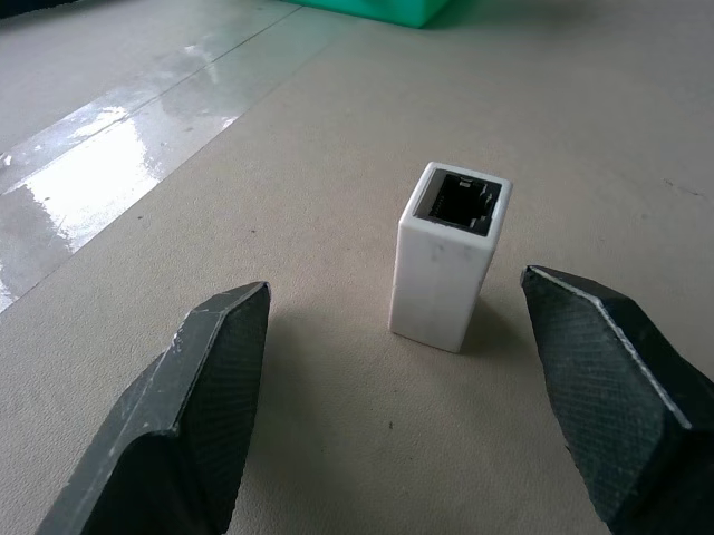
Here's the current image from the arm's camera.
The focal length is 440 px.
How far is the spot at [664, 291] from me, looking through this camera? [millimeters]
about 108 mm

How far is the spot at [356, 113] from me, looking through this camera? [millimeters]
about 165 mm

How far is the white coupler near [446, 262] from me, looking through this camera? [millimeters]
about 81 mm

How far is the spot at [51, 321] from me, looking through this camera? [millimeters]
about 103 mm

